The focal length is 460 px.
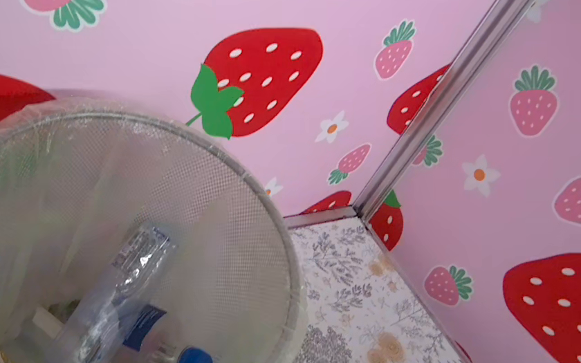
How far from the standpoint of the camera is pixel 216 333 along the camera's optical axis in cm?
46.4

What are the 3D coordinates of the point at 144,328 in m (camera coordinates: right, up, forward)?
(-0.156, -0.145, 0.483)

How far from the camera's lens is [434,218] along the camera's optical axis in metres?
0.901

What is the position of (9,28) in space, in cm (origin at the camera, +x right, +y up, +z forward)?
(-25.4, 12.8, 37.8)

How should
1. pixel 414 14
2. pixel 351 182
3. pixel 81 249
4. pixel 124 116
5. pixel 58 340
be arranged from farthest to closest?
pixel 351 182 → pixel 414 14 → pixel 81 249 → pixel 58 340 → pixel 124 116

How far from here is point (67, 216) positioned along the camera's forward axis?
0.441m

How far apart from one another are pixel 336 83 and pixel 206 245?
33.0 centimetres

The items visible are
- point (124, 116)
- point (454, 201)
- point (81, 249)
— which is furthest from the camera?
point (454, 201)

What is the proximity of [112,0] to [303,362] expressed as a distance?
0.504m

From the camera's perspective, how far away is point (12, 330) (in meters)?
0.474

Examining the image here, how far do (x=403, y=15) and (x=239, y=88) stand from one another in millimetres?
252

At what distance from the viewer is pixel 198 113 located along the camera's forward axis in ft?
1.912

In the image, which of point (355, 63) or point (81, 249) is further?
point (355, 63)

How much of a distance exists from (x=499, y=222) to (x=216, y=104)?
50.4 centimetres

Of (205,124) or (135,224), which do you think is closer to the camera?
(135,224)

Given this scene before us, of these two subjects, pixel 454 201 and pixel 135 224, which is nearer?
pixel 135 224

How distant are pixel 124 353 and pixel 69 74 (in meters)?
0.278

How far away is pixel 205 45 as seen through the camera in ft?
1.684

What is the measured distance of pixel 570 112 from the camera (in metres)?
0.715

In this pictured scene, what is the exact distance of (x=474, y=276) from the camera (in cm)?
85.6

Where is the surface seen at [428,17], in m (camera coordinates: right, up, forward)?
(0.191, 0.221, 0.692)

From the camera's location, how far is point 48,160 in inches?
14.90

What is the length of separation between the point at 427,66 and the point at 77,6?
0.562 metres
